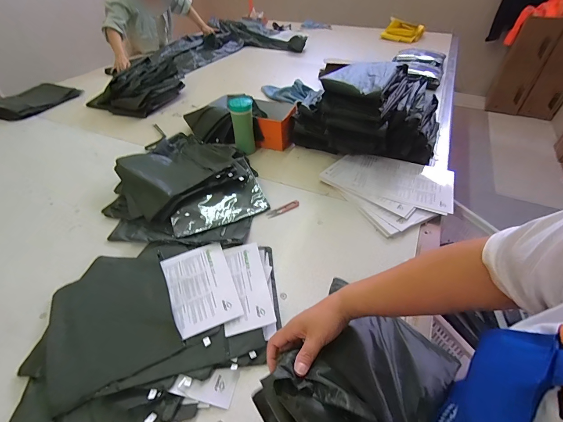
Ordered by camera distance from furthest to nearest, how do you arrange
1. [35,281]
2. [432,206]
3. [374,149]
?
1. [374,149]
2. [432,206]
3. [35,281]

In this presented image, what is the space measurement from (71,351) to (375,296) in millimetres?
536

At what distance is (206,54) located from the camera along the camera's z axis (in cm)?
205.8

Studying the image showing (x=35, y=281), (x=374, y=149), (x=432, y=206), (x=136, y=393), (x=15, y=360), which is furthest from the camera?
(x=374, y=149)

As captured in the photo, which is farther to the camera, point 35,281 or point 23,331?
point 35,281

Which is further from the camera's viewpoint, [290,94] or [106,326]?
[290,94]

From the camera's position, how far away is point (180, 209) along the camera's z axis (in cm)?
78.7

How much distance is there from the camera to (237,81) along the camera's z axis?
1.767 m

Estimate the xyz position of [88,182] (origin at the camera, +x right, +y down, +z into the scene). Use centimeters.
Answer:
(-61.4, -9.1, 89.5)

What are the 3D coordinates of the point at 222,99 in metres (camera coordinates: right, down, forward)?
(-0.231, -0.441, 1.111)

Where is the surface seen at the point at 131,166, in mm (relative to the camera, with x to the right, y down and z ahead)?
(-469, -139, 881)

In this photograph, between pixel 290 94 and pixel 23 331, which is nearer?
pixel 23 331

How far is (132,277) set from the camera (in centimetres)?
62.8

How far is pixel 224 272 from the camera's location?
62.5 cm

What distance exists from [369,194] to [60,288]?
810 mm

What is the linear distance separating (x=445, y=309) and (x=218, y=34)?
98.79 inches

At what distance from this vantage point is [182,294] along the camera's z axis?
0.591 meters

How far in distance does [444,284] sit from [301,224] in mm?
441

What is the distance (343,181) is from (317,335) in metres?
0.575

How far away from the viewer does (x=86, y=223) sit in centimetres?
79.1

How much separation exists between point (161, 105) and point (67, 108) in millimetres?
464

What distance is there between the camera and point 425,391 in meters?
0.415

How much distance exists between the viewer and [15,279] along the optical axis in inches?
26.20
